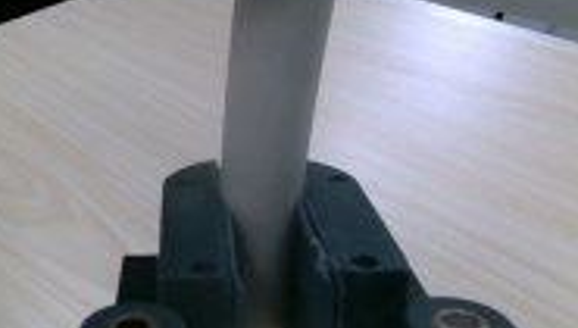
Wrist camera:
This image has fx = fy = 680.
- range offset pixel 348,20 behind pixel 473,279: 22.4 centimeters
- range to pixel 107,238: 30.4 centimeters
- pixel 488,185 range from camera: 34.8 centimeters
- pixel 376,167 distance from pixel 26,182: 18.1 centimeters
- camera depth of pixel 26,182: 33.8 centimeters
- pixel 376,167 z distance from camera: 35.9 centimeters
